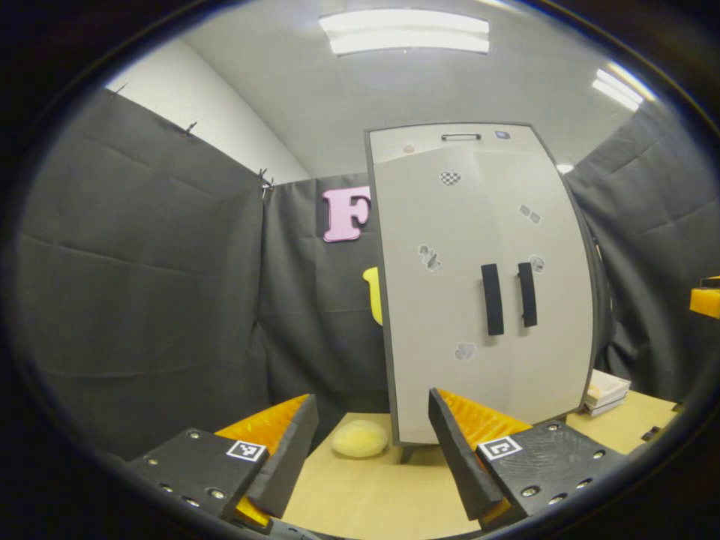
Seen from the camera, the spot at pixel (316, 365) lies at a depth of 41.1 inches.
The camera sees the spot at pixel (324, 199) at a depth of 51.8 inches.
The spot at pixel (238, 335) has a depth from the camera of 36.9 inches.
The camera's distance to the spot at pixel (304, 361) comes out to 41.3 inches.
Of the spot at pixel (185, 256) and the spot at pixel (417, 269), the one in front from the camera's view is the spot at pixel (417, 269).
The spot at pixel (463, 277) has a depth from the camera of 18.4 inches.
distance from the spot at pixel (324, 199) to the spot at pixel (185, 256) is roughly 32.9 inches
